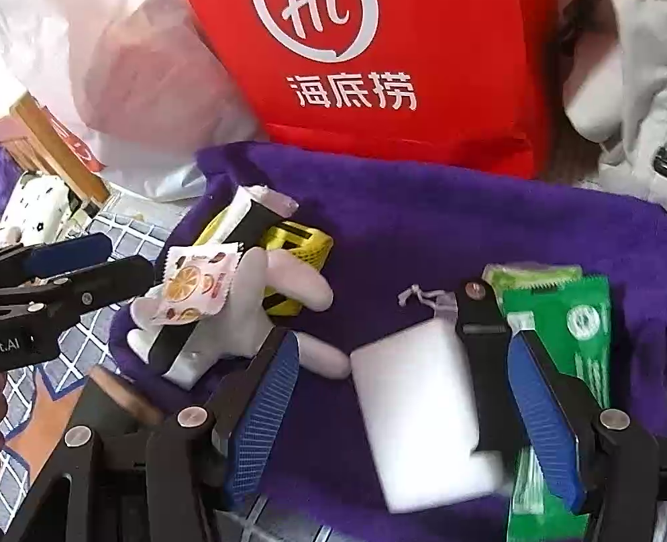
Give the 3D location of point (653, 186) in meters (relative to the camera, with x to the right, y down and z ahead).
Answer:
(0.169, -0.042, 0.169)

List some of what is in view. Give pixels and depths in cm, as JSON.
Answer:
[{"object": "green foil packet", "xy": [584, 331], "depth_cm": 16.6}, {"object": "white foam block", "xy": [429, 412], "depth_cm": 16.2}, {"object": "fuzzy purple towel", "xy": [496, 217], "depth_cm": 23.7}, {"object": "orange-print sachet", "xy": [194, 284], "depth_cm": 24.6}]

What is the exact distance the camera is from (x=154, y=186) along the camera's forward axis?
36.5cm

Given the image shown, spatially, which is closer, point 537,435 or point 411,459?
point 537,435

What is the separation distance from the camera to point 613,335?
0.556 ft

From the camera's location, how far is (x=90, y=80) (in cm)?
25.9

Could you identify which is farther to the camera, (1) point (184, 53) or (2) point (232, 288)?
(1) point (184, 53)

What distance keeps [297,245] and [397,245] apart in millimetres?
68

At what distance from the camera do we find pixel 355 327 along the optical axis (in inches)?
9.85

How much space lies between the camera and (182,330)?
0.251m

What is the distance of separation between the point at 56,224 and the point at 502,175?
1.225 meters

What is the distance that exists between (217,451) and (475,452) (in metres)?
0.111

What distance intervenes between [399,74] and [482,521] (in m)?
0.234

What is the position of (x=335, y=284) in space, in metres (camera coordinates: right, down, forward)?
(0.001, 0.009, 0.272)

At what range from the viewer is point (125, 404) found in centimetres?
21.2

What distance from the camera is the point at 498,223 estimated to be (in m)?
0.238

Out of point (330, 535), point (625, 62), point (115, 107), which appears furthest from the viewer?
point (115, 107)

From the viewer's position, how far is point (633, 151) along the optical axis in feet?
0.581
